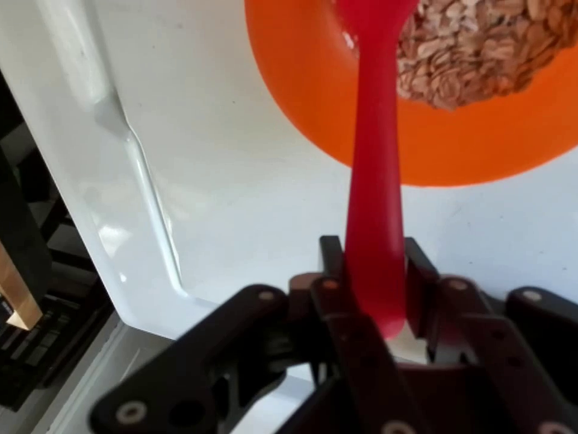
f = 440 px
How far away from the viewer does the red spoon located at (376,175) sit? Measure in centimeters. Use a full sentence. The depth of the red spoon located at (376,175) is 14.4 centimeters.
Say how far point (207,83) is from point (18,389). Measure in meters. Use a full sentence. Measured in 3D, the distance from point (207,83) to point (18,389) is 1.512 meters.
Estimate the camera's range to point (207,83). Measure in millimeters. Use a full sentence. The camera is separated from point (207,83) by 231 millimeters.
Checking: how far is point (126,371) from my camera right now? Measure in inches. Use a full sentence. Looking through the camera, point (126,371) is about 61.5 inches away.
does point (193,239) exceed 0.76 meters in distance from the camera No.
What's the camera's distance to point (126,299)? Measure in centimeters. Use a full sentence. The camera is separated from point (126,299) by 44.0 centimeters.
